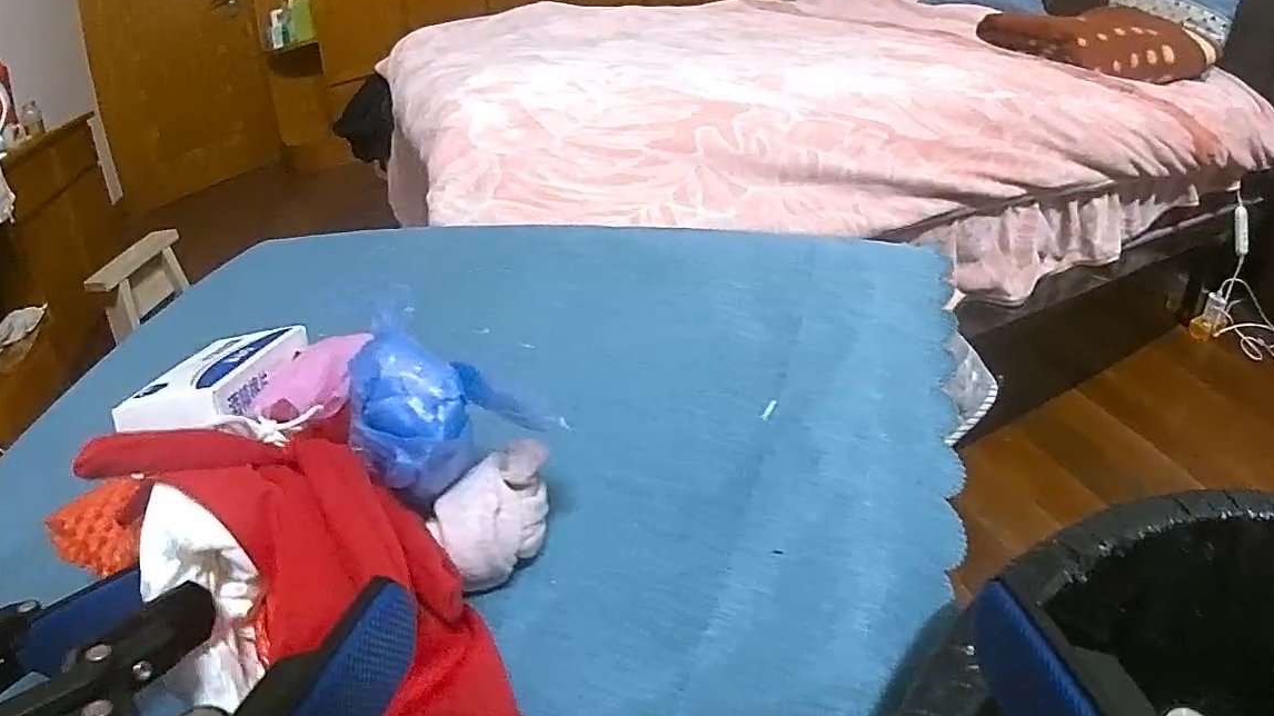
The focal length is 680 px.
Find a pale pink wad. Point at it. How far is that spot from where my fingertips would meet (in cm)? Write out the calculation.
Where the fingertips would meet: pixel (700, 585), depth ≈ 12.9 cm
Pale pink wad: pixel (498, 525), depth ≈ 21.8 cm
Forward = object depth - fingertip depth = 21.8 - 12.9 = 8.9 cm
Right of the fingertips ≈ -6.6 cm
Down from the fingertips ≈ 0.6 cm
Distance = √(forward² + right² + down²) = √(8.9² + (-6.6)² + 0.6²) = 11.1 cm
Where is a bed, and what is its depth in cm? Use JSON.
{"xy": [804, 136], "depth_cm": 68.2}
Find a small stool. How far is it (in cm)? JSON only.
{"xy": [137, 280], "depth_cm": 136.1}
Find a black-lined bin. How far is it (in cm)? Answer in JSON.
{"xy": [1248, 514], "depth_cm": 20.2}
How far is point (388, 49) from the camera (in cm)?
248.1
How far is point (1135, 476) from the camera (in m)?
0.916
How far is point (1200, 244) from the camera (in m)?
1.083
